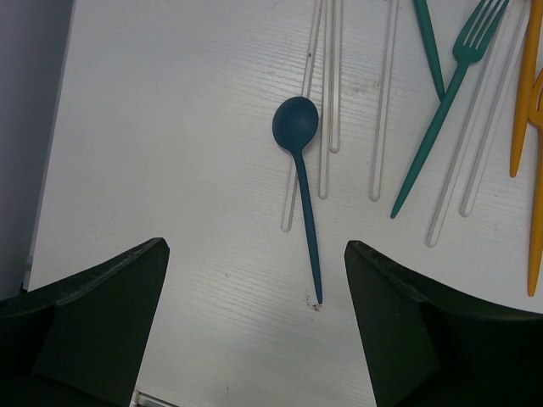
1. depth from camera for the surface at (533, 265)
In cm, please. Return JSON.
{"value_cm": 25.2}
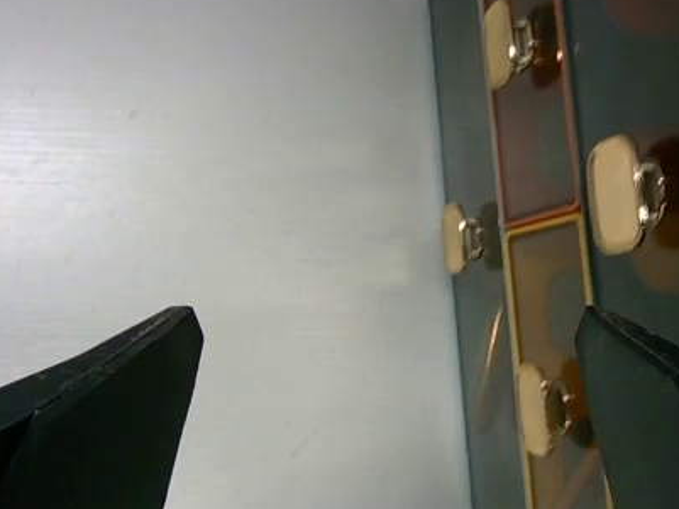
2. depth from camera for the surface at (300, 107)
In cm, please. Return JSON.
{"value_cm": 39.9}
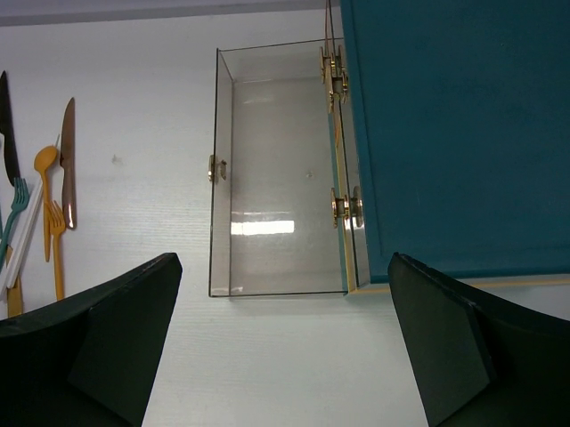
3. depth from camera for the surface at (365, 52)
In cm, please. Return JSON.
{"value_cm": 25.3}
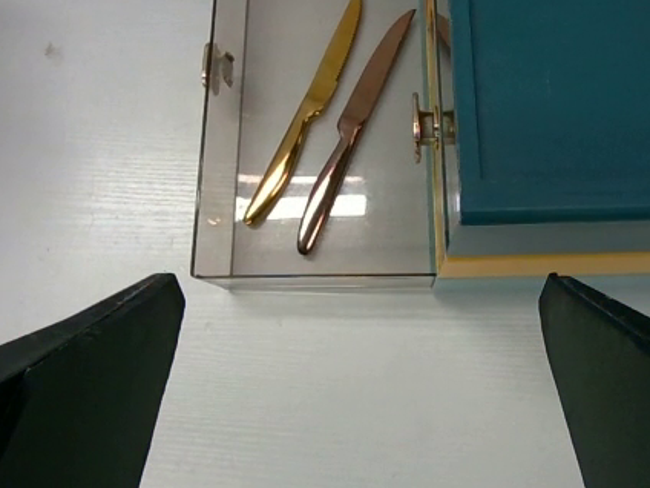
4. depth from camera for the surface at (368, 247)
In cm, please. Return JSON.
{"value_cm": 44.8}
